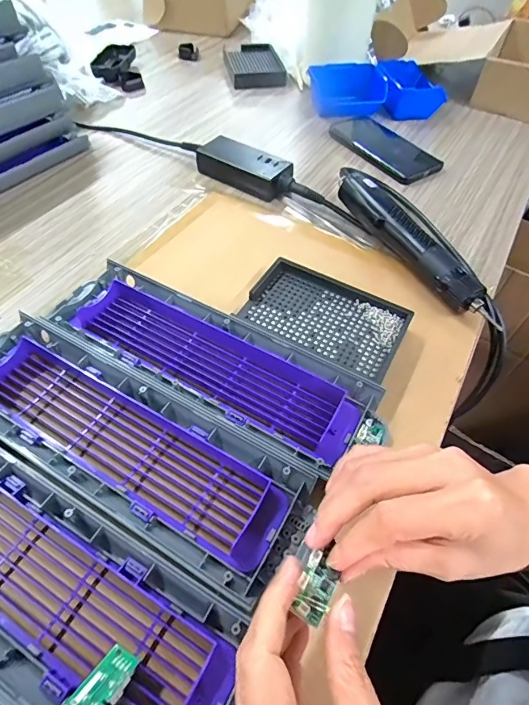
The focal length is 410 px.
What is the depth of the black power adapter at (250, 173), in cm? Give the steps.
Edge pixels: (196, 150), (288, 188)
Actual size: about 12.5 cm
Apparent size = sqrt((288 - 196)^2 + (188 - 150)^2) = 100 px
Distance = focal length * actual size / apparent size = 410 * 12.5 / 100 = 51.2 cm
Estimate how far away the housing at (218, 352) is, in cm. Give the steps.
Edge pixels: (91, 286), (381, 440)
Actual size: about 26.4 cm
Apparent size = sqrt((381 - 91)^2 + (440 - 286)^2) = 328 px
Distance = focal length * actual size / apparent size = 410 * 26.4 / 328 = 33.0 cm
